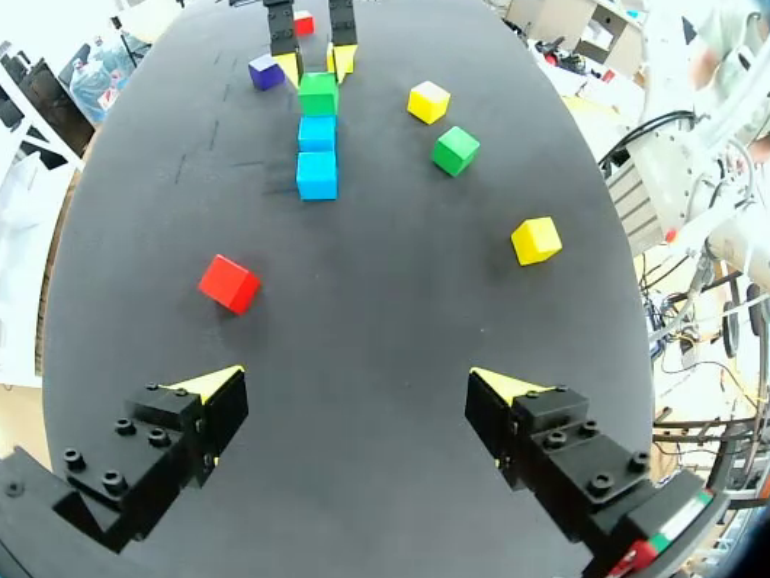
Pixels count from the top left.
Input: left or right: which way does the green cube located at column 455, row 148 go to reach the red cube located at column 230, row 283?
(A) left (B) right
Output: (A) left
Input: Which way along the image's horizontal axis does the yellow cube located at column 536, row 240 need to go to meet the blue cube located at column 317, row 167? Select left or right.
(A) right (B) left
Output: (B) left
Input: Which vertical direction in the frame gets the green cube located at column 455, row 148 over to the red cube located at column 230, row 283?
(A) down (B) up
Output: (A) down
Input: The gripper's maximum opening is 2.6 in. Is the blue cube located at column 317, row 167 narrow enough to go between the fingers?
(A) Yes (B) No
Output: (A) Yes
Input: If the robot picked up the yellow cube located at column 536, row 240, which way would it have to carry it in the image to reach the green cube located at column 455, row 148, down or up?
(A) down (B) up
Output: (B) up
